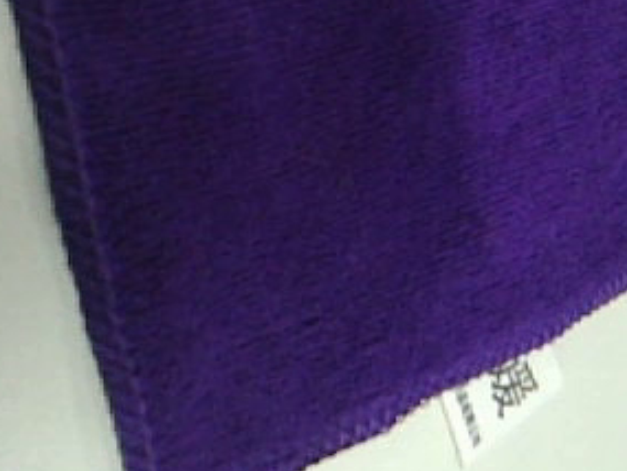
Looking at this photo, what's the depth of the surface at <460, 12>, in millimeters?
Approximately 153mm.

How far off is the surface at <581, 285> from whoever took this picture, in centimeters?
Approximately 18cm.

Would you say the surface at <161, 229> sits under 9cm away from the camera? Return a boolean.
False

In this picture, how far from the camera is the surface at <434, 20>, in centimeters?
Approximately 15cm.

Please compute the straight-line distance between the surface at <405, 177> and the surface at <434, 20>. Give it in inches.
Approximately 1in.

